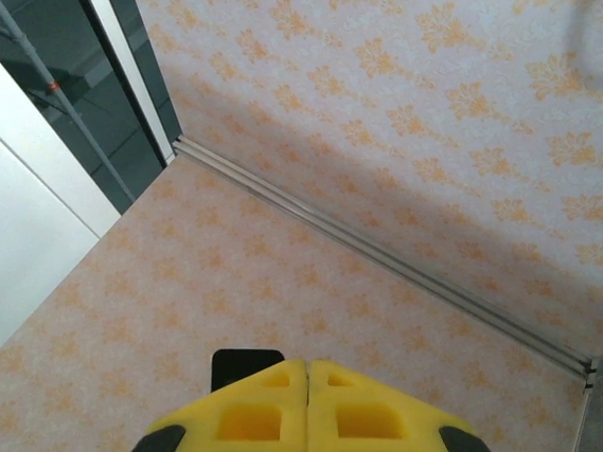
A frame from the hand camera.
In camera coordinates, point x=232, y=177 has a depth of 91.2 cm.
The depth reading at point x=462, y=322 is 80.6 cm.
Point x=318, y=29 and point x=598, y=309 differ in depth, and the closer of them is point x=318, y=29.
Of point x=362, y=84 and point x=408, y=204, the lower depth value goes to point x=362, y=84.
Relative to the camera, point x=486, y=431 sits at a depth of 72.2 cm.
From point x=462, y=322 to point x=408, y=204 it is 28.8 cm.
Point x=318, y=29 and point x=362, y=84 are 8.8 cm apart.
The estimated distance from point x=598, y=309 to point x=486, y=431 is 28.5 cm.
